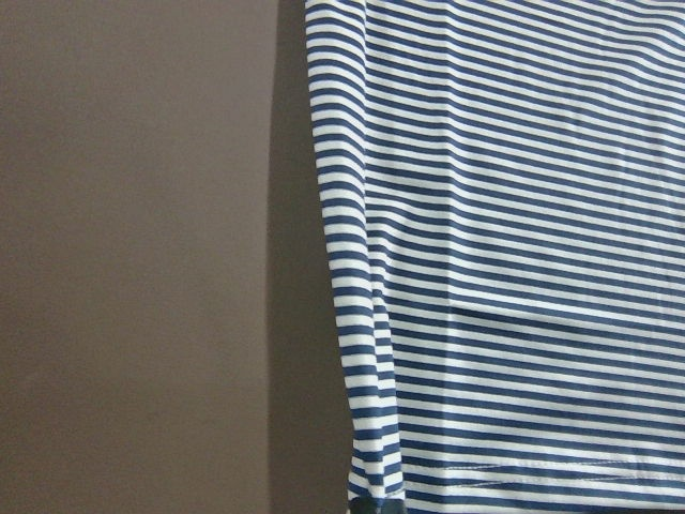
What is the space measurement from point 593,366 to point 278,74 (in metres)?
0.190

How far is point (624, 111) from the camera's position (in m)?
0.250

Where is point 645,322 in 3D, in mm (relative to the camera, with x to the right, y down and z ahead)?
(143, 30, 234)

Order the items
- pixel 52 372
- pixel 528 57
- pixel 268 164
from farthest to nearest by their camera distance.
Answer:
pixel 528 57 > pixel 268 164 > pixel 52 372

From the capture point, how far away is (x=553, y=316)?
0.736 ft

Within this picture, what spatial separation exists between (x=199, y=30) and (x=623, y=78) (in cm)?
20.8

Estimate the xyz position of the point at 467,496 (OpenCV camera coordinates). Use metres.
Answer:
(0.050, 0.096, 0.202)

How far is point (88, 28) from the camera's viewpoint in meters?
0.199

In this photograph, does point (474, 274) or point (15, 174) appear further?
point (474, 274)

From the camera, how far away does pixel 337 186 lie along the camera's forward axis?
18.2cm

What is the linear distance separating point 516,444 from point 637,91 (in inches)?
7.35

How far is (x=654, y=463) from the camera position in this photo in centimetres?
22.4

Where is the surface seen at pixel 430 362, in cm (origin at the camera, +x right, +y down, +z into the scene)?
(3.7, 4.3, 20.9)

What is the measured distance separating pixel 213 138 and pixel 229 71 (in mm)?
31

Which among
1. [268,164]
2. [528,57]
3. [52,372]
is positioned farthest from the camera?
[528,57]

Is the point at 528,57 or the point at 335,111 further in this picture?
the point at 528,57

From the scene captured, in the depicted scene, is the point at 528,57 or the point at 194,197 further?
the point at 528,57

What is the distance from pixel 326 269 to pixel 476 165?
8.5 cm

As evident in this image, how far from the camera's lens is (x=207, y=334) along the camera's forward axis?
0.192 metres

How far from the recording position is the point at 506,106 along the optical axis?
0.236 m

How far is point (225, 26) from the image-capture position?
21.2 centimetres

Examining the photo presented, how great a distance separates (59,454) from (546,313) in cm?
20.2

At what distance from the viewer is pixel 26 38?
193mm
